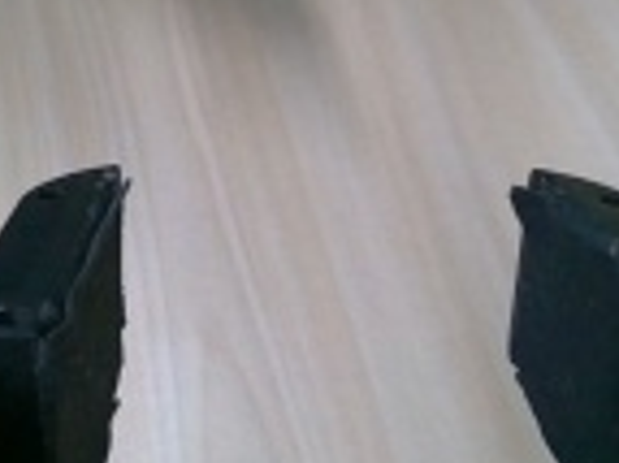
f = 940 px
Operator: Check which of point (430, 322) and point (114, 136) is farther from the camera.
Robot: point (114, 136)
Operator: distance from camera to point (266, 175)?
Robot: 10.8 inches
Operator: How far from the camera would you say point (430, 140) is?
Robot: 10.6 inches
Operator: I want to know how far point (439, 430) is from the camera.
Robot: 9.2 inches
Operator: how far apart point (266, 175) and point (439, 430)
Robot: 3.5 inches
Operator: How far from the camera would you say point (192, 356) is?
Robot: 10.0 inches
